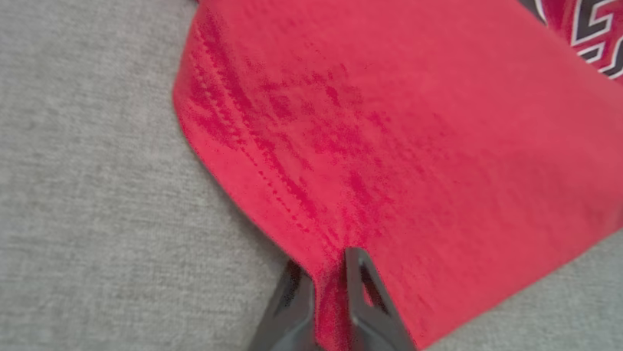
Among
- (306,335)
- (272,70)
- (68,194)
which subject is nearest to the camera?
(306,335)

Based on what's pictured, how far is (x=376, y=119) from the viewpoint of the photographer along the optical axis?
11.5 centimetres

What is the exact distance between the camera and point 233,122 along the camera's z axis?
0.374 feet

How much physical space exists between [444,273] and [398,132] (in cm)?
4.4

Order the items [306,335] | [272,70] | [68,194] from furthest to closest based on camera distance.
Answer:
1. [272,70]
2. [68,194]
3. [306,335]

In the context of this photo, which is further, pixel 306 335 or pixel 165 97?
pixel 165 97

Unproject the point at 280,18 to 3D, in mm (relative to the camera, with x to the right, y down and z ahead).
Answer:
(-9, -46, 120)

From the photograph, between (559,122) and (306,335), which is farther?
(559,122)

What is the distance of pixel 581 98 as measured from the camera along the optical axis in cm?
14.0

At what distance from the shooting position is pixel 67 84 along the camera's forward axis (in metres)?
0.11

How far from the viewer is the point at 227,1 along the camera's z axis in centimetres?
11.8

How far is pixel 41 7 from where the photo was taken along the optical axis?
12.6 centimetres

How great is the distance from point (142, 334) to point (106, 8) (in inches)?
4.22

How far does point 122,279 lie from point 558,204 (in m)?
0.13

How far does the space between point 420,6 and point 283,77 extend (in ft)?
0.19

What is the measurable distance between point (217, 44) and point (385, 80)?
51 millimetres

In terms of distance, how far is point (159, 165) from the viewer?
104 millimetres

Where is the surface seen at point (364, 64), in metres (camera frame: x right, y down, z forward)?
(0.016, -0.033, 0.120)

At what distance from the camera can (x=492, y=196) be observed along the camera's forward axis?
0.11m

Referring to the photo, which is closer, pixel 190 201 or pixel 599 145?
pixel 190 201

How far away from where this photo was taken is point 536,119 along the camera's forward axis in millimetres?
127

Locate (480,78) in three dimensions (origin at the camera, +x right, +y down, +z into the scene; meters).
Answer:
(0.058, -0.033, 0.129)
